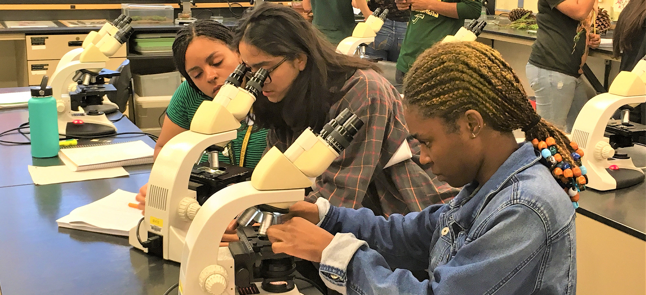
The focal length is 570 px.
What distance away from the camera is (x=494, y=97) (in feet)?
3.03

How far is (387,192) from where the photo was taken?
5.17 feet

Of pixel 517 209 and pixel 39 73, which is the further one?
pixel 39 73

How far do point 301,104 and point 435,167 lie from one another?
0.62m

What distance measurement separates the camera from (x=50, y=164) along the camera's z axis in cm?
198

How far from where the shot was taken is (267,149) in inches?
72.0

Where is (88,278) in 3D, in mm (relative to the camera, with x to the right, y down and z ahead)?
(-508, 283, 1228)

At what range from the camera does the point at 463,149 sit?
956mm

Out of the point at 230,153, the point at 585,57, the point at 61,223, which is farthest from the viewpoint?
the point at 585,57

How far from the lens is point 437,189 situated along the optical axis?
1.57 metres

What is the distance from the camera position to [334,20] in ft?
12.0

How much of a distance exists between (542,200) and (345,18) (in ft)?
9.71

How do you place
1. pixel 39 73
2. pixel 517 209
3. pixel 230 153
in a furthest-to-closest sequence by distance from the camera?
pixel 39 73, pixel 230 153, pixel 517 209

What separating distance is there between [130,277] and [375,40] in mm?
2868

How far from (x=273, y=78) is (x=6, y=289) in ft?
2.61

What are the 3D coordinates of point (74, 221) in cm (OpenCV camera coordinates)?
(-65, 19, 149)

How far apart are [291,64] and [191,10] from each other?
393cm

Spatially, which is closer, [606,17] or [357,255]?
[357,255]

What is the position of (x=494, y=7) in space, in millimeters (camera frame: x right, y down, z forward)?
(1740, -1415, 5742)

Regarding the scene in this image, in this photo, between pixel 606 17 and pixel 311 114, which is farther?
pixel 606 17

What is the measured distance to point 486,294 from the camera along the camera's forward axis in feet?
2.84

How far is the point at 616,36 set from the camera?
279 centimetres

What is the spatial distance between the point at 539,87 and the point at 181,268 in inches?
90.3
